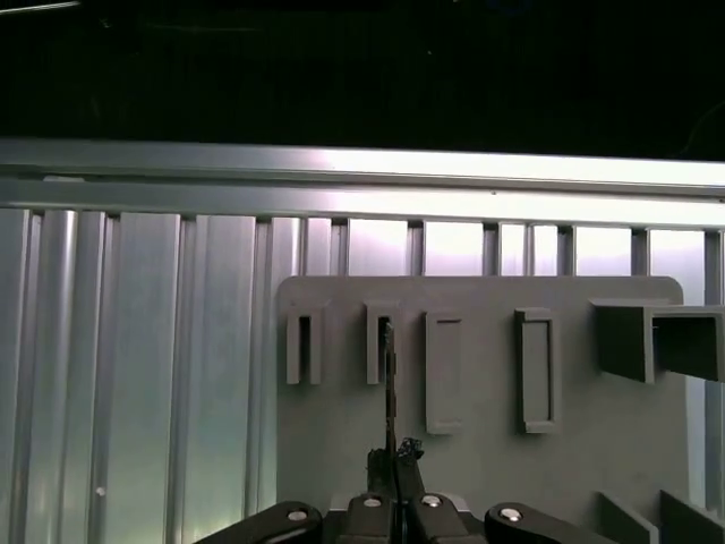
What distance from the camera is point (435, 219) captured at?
23.6 cm

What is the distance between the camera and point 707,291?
0.779 ft

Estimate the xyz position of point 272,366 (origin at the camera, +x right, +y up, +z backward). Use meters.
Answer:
(-0.045, -0.045, -0.229)

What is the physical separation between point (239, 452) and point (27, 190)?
0.175 meters

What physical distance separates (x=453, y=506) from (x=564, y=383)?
0.454 feet

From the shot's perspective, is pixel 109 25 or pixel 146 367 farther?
pixel 109 25

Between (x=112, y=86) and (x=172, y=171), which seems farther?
(x=112, y=86)

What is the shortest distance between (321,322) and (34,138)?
181 mm

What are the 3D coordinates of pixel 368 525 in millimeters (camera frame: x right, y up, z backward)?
(2, -55, -99)

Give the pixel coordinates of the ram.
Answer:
(387, 380)

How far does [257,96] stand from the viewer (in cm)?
98.0

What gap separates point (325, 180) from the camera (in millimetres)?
237

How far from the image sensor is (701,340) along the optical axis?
19.9 centimetres

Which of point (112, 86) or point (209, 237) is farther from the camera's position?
point (112, 86)

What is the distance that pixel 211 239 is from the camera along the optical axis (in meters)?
0.232

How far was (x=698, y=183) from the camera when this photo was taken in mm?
237

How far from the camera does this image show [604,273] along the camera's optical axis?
235 millimetres

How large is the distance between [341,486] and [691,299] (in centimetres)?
20.7
